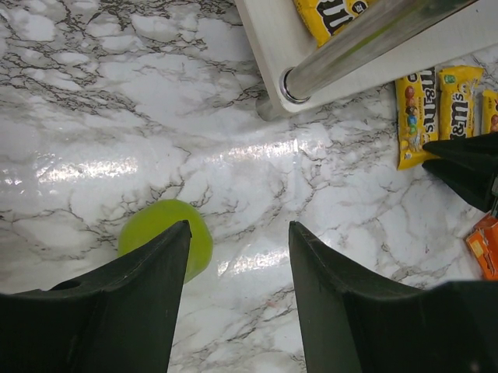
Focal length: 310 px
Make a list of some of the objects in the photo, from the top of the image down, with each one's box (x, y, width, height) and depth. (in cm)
white shelf rack: [235, 0, 263, 117], 24.4 cm
yellow M&M's candy bag: [440, 66, 44, 74], 38.3 cm
yellow M&M's candy bag: [396, 68, 42, 102], 34.2 cm
green ball: [118, 200, 95, 83], 21.6 cm

